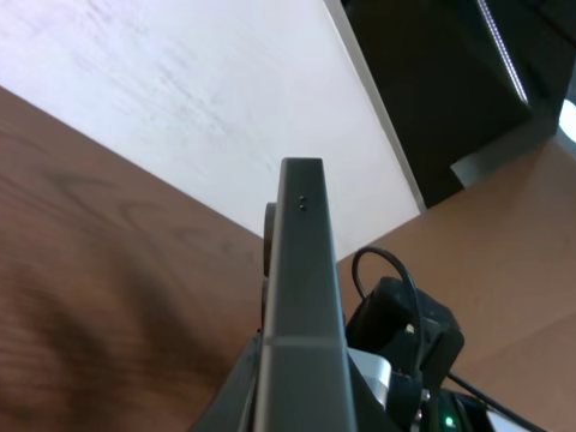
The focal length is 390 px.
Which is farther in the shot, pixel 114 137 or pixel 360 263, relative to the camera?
pixel 360 263

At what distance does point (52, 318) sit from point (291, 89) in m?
0.440

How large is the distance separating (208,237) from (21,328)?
0.386 meters

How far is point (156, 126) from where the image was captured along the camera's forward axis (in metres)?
0.566

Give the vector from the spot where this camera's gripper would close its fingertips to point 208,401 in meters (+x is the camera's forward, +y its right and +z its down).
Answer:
(0.372, -0.098, 0.187)

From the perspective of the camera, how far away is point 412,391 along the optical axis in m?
0.187

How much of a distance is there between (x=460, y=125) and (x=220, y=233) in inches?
23.99

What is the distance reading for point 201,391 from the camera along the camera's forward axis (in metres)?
0.466

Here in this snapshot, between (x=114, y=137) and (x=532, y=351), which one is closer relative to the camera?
(x=114, y=137)

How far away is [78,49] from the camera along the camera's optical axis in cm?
44.2

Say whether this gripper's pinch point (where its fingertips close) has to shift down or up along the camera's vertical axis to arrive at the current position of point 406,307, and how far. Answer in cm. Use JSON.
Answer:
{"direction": "down", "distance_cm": 2.5}

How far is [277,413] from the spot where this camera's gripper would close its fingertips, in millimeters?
37

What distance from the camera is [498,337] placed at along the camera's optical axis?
88.3 cm

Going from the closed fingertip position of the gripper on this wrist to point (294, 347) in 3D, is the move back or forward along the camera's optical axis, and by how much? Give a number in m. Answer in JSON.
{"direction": "back", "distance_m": 0.026}

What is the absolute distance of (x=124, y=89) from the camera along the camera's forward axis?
1.648 feet

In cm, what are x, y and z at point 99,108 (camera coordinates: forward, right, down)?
(50.8, -24.1, -13.7)

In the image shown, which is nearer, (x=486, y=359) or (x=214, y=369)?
(x=214, y=369)

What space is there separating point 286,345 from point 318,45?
0.565m

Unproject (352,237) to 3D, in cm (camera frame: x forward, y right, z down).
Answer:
(111.8, 18.6, 6.0)

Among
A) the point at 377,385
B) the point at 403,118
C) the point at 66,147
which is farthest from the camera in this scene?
the point at 403,118

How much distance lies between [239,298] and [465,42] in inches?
24.48

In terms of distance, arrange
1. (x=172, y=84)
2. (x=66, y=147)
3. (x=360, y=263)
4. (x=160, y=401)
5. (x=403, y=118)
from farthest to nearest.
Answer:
(x=360, y=263)
(x=403, y=118)
(x=172, y=84)
(x=66, y=147)
(x=160, y=401)

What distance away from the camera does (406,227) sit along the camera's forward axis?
113.2 cm

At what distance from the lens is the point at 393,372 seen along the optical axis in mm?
190

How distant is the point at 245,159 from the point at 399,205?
555 mm

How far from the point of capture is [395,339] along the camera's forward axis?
224 millimetres

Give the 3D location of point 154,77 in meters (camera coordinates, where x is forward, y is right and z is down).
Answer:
(0.504, -0.170, -0.177)
